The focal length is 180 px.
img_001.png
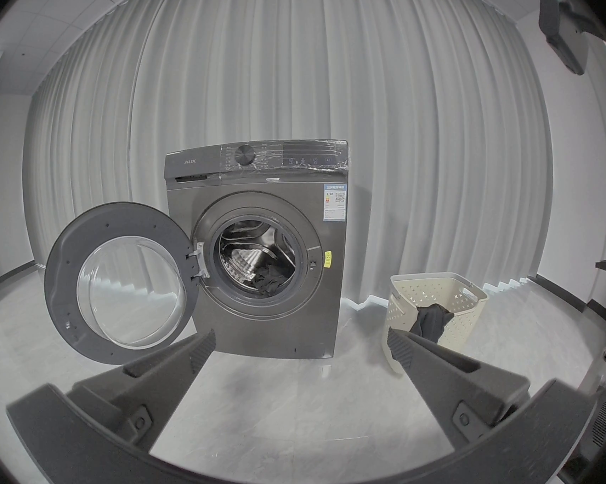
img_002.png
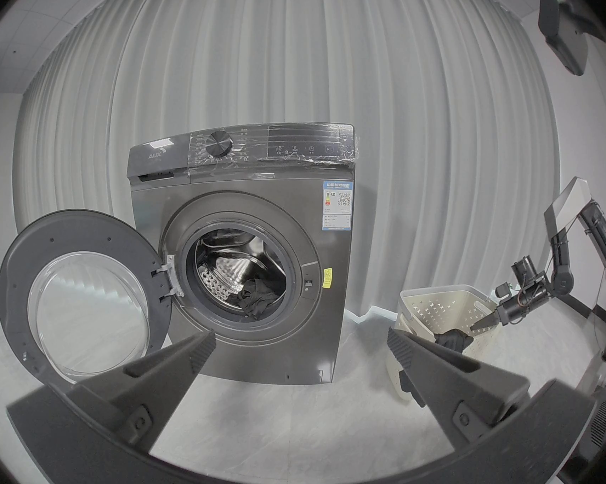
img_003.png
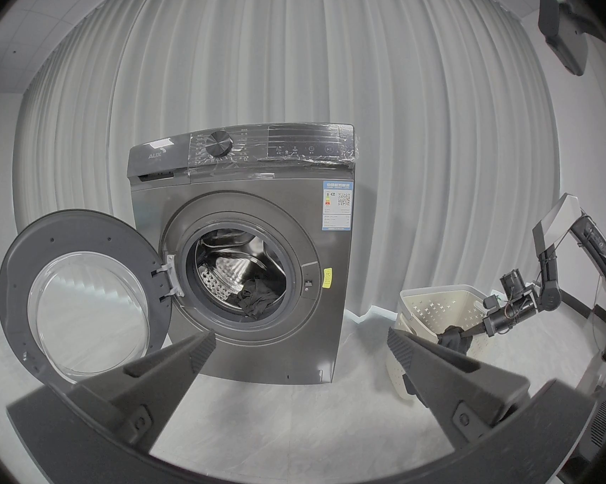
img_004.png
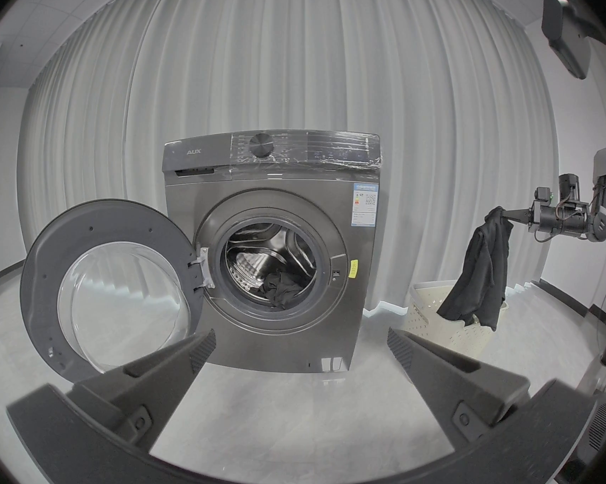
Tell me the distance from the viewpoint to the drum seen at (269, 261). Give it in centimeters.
about 81.9cm
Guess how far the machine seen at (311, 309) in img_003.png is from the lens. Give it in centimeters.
about 48.5cm
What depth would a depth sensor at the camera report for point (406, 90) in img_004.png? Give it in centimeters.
about 70.0cm
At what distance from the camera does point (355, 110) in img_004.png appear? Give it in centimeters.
about 73.7cm
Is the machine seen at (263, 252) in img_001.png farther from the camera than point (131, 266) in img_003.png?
yes
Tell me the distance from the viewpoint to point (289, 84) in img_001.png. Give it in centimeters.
about 78.4cm
